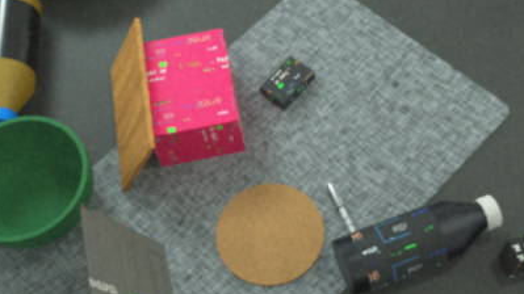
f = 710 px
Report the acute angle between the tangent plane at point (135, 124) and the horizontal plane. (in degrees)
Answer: 58
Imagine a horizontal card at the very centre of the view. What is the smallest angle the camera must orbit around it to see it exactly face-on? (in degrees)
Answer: 29
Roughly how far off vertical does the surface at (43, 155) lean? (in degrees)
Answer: 38
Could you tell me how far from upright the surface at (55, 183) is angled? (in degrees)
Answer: 90
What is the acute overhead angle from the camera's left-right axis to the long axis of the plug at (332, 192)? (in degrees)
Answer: 68
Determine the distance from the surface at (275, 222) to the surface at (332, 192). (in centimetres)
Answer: 6.2
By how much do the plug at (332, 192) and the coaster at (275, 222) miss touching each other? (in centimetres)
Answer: 1.5
